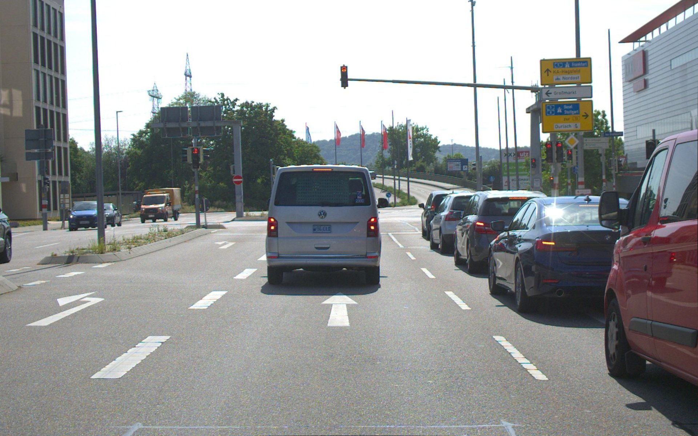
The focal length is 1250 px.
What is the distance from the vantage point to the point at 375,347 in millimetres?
12093

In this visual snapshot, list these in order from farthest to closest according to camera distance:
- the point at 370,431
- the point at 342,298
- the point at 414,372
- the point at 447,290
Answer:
the point at 447,290 > the point at 342,298 > the point at 414,372 > the point at 370,431

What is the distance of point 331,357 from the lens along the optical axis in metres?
11.3

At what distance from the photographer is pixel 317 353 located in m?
11.7

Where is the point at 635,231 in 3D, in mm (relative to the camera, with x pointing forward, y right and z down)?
(9986, 2318, 141)

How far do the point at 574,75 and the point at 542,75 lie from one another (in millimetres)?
1245

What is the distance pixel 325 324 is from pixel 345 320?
0.52 metres

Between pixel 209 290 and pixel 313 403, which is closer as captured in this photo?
pixel 313 403

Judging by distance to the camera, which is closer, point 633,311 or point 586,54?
point 633,311

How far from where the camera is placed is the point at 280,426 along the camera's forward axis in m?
8.06

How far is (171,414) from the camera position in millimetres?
8642

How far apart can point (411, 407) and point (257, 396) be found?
1214 millimetres

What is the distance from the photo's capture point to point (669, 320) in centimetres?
857

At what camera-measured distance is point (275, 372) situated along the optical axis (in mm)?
10362

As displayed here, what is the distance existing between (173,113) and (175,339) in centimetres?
6305

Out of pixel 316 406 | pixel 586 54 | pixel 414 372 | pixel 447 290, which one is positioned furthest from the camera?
pixel 586 54

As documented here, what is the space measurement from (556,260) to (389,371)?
15.9ft

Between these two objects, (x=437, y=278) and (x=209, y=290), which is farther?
(x=437, y=278)

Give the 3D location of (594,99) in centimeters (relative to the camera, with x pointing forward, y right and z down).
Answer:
(4786, 952, -438)

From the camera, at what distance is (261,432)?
786 centimetres

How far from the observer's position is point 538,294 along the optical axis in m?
15.0

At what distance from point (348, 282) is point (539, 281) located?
6506 millimetres

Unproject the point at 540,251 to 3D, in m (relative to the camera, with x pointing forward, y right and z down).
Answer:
(15.01, 2.33, 0.46)
